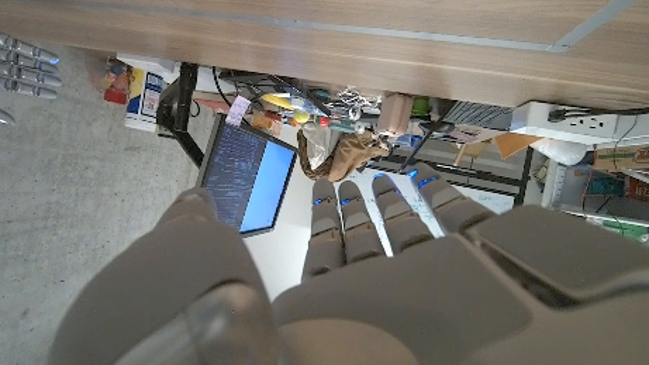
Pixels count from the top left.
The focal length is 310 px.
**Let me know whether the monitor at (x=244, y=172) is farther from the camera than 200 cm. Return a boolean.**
False

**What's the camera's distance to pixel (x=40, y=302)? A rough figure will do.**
107 cm

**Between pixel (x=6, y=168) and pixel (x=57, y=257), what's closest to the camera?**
Pixel (x=6, y=168)

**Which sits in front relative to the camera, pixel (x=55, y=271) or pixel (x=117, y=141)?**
Pixel (x=55, y=271)

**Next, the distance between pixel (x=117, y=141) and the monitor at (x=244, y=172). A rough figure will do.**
69 cm

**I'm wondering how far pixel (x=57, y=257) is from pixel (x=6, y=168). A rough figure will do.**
37 cm

